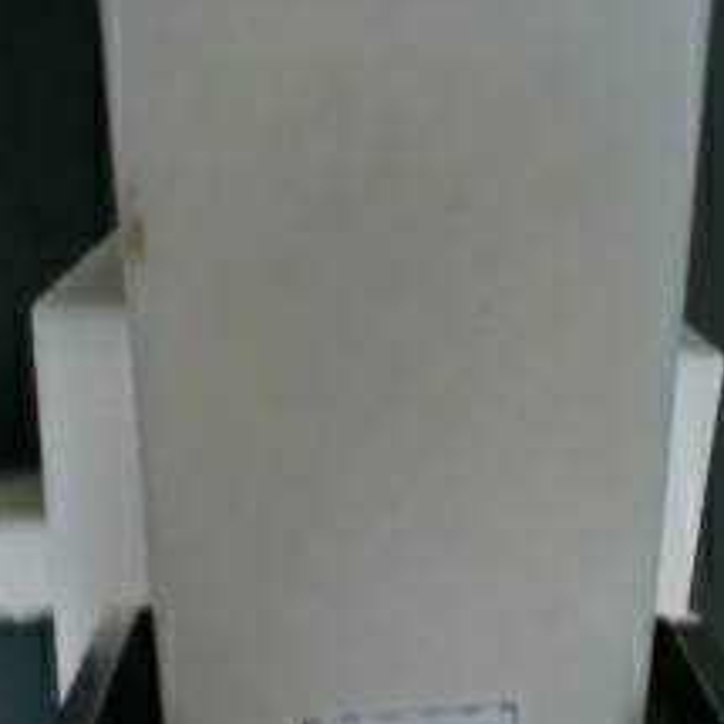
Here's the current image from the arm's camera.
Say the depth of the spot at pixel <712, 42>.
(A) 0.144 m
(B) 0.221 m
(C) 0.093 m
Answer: B
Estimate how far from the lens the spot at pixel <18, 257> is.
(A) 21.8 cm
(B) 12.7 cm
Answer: A
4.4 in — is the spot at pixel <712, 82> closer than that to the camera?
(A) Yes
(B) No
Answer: B
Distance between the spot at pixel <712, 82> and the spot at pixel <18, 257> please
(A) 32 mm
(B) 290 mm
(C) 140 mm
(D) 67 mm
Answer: B
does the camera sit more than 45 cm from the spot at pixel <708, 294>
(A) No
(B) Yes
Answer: A
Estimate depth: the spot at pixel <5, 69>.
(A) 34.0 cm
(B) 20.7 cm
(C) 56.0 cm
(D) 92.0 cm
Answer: B
